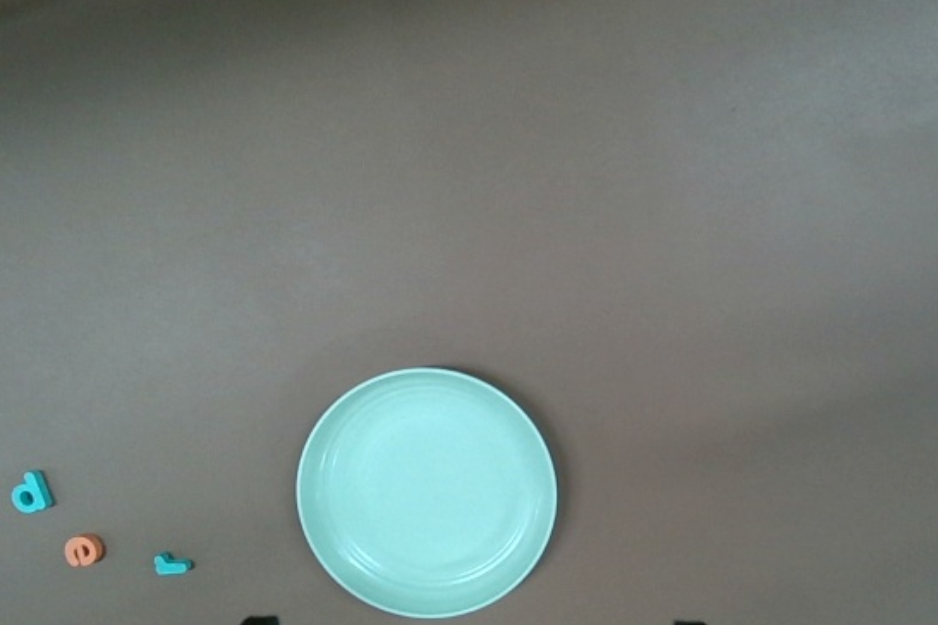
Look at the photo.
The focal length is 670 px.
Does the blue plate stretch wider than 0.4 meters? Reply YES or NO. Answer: NO
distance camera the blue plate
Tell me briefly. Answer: The camera sees the blue plate at a depth of 0.526 meters.
